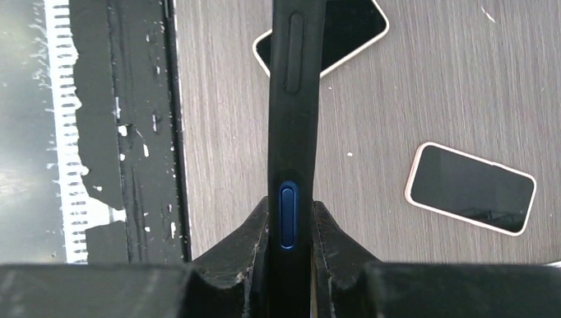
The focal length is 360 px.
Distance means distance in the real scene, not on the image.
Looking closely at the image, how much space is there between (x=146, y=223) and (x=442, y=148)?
1.161ft

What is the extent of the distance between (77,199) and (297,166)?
39.4 centimetres

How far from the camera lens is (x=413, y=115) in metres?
0.416

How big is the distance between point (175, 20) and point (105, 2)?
0.079 metres

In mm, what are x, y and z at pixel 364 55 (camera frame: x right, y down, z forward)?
(100, -122, 417)

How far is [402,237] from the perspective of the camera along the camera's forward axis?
1.356 feet

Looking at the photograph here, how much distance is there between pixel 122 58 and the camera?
1.354 feet

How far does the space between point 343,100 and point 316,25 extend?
1.111ft

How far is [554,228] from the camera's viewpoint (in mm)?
415

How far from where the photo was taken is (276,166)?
0.302 ft

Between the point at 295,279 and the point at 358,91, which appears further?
the point at 358,91

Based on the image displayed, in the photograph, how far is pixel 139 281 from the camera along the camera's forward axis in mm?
33

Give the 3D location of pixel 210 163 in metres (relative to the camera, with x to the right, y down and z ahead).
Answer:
(-0.079, 0.005, 0.413)

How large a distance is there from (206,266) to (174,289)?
0.139 ft

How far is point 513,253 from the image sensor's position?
0.414m

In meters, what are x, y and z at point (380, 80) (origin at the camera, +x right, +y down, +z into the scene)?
(0.119, -0.093, 0.417)

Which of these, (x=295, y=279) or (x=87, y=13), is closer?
(x=295, y=279)

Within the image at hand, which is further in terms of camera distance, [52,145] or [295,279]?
[52,145]

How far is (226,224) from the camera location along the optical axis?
1.353 feet

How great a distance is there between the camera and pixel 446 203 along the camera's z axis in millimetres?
405

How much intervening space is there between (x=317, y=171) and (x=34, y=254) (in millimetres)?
330
